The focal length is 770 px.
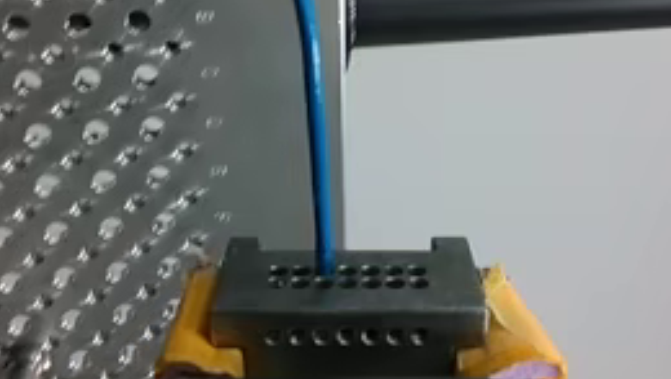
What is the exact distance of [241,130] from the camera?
0.966 feet

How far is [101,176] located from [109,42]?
52mm

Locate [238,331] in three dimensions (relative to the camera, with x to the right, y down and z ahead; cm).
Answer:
(-1.5, 2.1, 11.7)

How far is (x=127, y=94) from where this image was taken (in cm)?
28.2

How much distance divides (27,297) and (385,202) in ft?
1.57

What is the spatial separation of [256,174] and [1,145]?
0.09 meters

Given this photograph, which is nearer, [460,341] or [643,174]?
[460,341]

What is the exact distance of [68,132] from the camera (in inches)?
11.17

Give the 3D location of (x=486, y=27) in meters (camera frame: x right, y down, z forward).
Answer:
(0.063, -0.068, 0.326)

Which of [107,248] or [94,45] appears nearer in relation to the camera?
[94,45]

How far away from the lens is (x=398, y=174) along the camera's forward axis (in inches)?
29.31

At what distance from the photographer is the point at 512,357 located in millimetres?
113

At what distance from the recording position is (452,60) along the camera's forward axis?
68.7cm

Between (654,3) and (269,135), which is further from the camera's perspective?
(654,3)

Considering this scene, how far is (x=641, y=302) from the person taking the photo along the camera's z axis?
102.0 centimetres

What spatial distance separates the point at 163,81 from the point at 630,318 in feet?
2.99

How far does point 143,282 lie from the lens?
0.31m

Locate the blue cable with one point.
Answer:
(313, 86)
